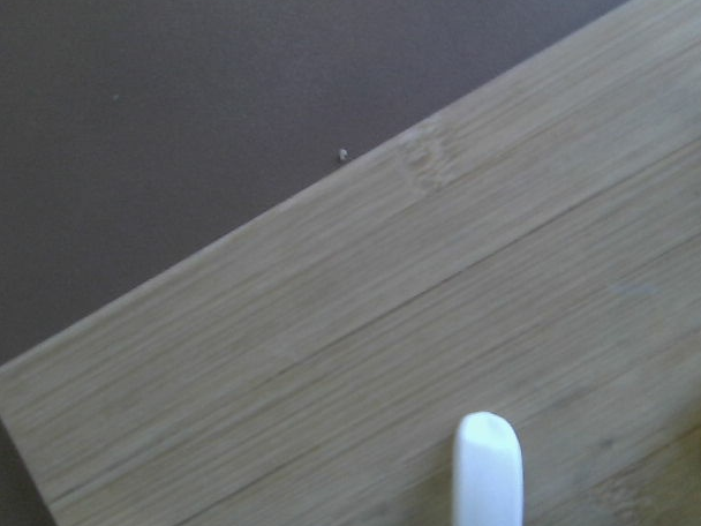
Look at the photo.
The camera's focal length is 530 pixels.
The surface at (423, 299) closer than 20 centimetres to the lens?
A: Yes
B: No

A: Yes

What's the depth to the surface at (209, 380)?
A: 10 centimetres
B: 6 centimetres
C: 15 centimetres

C: 15 centimetres

Can you estimate how far the surface at (137, 312) is from the surface at (127, 466)?
A: 11 centimetres
B: 7 centimetres
C: 17 centimetres
D: 4 centimetres

D: 4 centimetres

Determine whether the surface at (678, 246) or the surface at (227, 87) is closer to the camera.
A: the surface at (678, 246)
B: the surface at (227, 87)

A: the surface at (678, 246)

Looking at this photo, what's the depth of the surface at (325, 368)?
A: 8 centimetres
B: 15 centimetres
C: 27 centimetres
D: 4 centimetres

B: 15 centimetres

Report the depth value at the surface at (127, 466).
A: 32 centimetres
B: 15 centimetres
C: 7 centimetres
D: 3 centimetres

B: 15 centimetres

